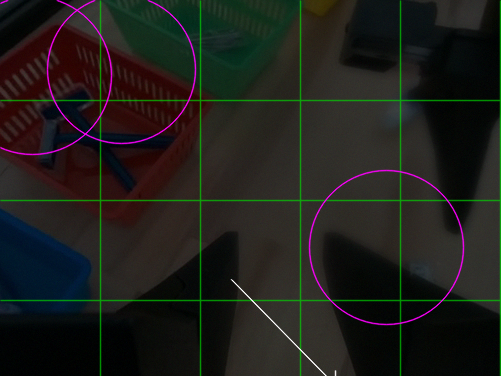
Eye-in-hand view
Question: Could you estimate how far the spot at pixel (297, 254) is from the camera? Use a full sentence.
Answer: The spot at pixel (297, 254) sits 10.0 in from the camera.

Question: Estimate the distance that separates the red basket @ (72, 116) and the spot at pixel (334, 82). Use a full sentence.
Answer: Between the red basket @ (72, 116) and the spot at pixel (334, 82), the distance is 9.6 in.

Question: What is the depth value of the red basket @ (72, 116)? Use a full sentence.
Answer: From where the picture was taken, the red basket @ (72, 116) is about 10.8 in away.

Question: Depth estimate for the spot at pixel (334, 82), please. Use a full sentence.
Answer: From the lens, the spot at pixel (334, 82) is about 13.4 in away.

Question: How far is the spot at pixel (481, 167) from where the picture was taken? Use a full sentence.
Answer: The depth of the spot at pixel (481, 167) is 6.2 in.

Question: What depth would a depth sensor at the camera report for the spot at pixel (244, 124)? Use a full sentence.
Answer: The camera depth at the spot at pixel (244, 124) is 12.1 in.

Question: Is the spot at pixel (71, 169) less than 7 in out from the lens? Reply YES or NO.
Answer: NO

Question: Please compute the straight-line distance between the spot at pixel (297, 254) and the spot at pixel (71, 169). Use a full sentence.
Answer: The real-world distance between the spot at pixel (297, 254) and the spot at pixel (71, 169) is approximately 7.4 in.

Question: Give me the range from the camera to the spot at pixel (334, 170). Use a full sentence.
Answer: Relative to the camera, the spot at pixel (334, 170) sits at a depth of 11.5 in.

